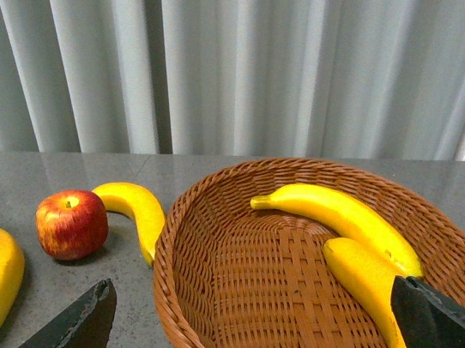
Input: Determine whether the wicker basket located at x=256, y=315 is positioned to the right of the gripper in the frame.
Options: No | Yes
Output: Yes
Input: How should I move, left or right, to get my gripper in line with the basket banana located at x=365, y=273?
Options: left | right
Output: right
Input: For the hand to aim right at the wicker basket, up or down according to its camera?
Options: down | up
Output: down
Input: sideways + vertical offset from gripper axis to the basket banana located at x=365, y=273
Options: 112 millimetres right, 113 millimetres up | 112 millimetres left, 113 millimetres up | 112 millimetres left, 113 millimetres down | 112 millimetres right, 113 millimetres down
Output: 112 millimetres right, 113 millimetres down
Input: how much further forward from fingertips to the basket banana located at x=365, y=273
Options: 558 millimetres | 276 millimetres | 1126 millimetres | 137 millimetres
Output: 137 millimetres
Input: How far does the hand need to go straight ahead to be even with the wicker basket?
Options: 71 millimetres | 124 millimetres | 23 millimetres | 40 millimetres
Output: 124 millimetres
